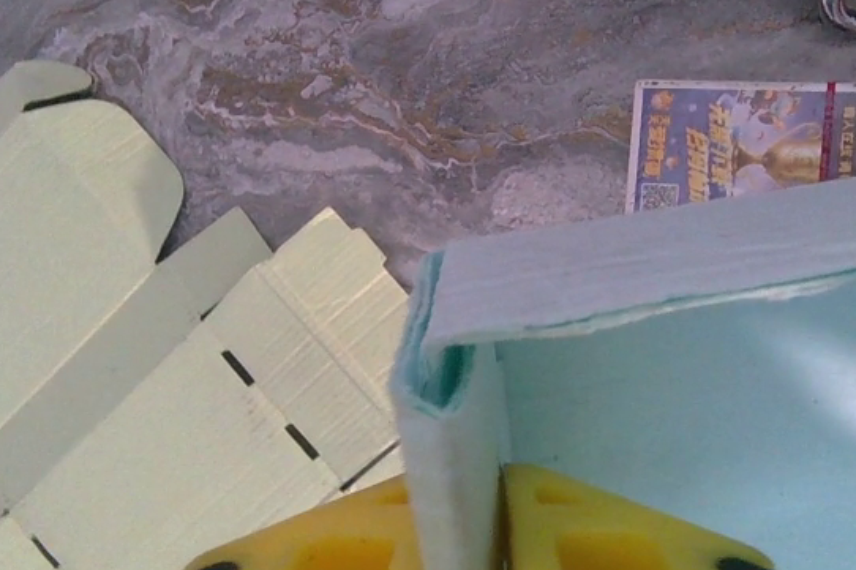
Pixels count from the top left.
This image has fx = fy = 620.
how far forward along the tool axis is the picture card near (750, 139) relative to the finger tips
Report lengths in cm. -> 16cm
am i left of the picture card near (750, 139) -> Yes
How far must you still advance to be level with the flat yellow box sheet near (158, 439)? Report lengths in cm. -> 16cm
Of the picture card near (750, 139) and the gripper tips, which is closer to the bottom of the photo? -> The gripper tips
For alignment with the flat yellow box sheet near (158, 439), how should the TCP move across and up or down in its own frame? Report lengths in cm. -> Left: 15cm and down: 13cm
